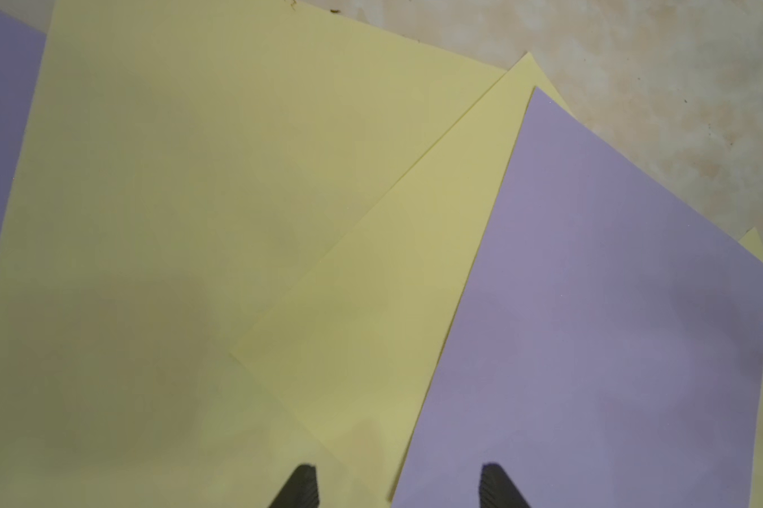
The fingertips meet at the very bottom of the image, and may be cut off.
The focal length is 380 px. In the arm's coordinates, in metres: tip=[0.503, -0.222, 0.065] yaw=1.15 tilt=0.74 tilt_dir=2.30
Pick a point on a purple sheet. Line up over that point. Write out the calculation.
Purple sheet: pixel (596, 381)
Spot straight below the gripper: (354, 444)
Gap right in the picture ~ 0.119 m
Gap up in the picture ~ 0.019 m
Picture right, in the arm's axes = (cos(yaw), sin(yaw)) = (cos(1.15), sin(1.15)) = (0.408, 0.913)
Picture up, in the arm's axes = (-sin(yaw), cos(yaw)) = (-0.913, 0.408)
Move = gap right * picture right + gap up * picture up = 0.119 * (0.408, 0.913) + 0.019 * (-0.913, 0.408) = (0.031, 0.116) m
New position = tip + move = (0.503, -0.222) + (0.031, 0.116) = (0.534, -0.106) m
Distance to move = sqrt(0.031**2 + 0.116**2) = 0.120 m
Lined up already (within 0.02 m)? 0.120 >= 0.02, so no
